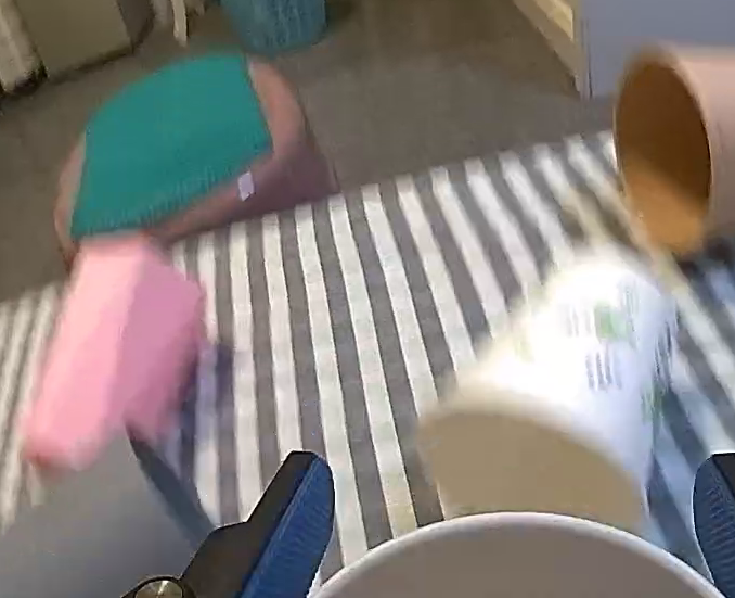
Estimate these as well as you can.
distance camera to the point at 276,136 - 21 in
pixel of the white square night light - no white square night light in this image
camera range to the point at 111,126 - 25 in
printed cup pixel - 570,386
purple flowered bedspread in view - no
